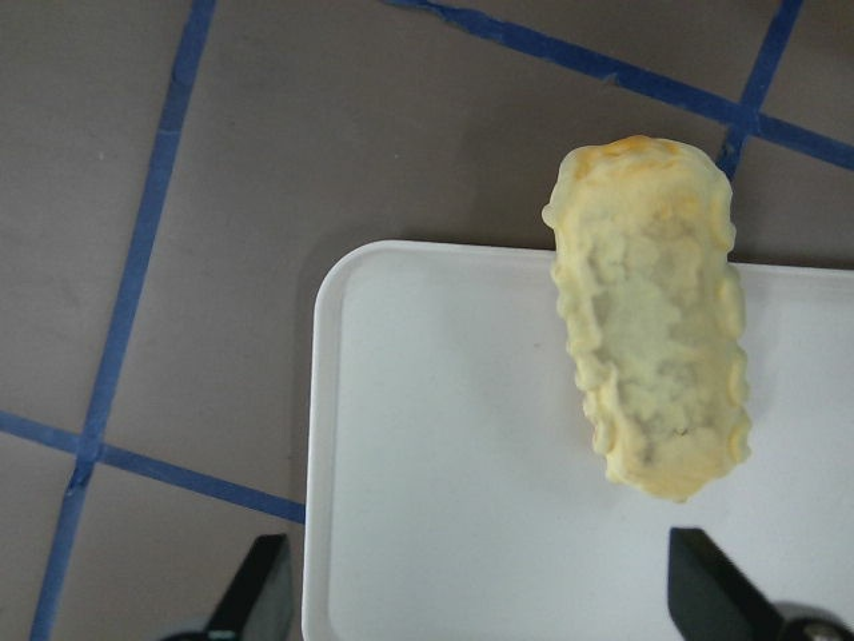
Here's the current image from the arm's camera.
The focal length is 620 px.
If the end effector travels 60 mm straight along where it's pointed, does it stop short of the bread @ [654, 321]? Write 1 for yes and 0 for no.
1

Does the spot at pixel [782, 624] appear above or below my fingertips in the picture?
Below.

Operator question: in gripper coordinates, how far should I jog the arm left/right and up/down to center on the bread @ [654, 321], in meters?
0.072 m to the right, then 0.049 m up.

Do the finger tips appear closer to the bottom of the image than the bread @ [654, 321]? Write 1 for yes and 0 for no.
1.

